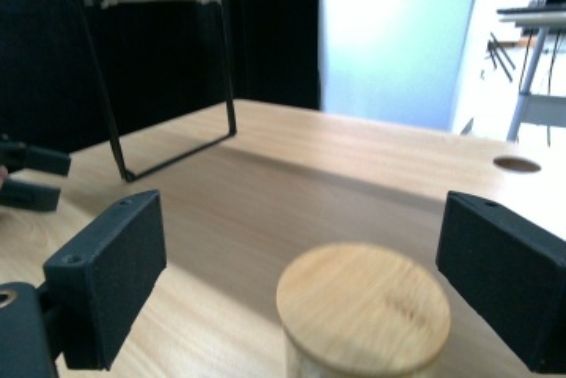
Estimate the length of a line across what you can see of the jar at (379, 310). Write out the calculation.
Physical size: about 6.5 cm
Endpoints: (277, 310), (448, 310)
Size in pixels = 448 - 277 = 171 px
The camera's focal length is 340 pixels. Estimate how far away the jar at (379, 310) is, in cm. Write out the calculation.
Distance from the camera = focal length * physical size / size in pixels = 340 * 6.5 / 171 = 12.9 cm
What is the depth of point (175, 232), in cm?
32.8
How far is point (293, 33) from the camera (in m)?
1.573
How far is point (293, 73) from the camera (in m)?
1.646
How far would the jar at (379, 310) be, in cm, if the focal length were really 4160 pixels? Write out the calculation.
Distance from the camera = focal length * physical size / size in pixels = 4160 * 6.5 / 171 = 158.1 cm
